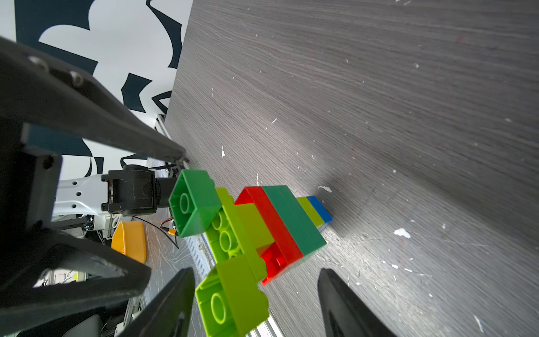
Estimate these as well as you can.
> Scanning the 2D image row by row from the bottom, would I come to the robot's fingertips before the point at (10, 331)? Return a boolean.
false
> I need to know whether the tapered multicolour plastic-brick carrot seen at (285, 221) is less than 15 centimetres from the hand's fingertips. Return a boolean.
true
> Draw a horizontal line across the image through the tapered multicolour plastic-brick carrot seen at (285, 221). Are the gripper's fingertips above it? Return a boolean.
false
